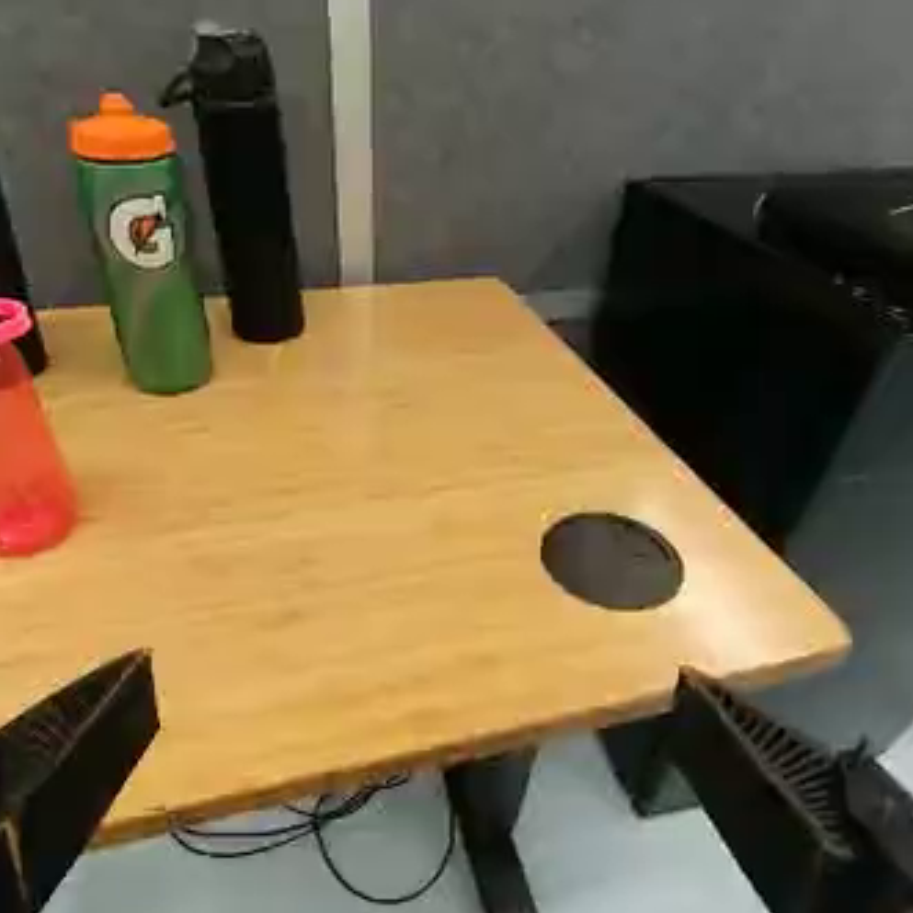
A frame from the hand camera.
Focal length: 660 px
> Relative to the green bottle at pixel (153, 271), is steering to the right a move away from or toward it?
Away from
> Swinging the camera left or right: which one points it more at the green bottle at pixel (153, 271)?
Left
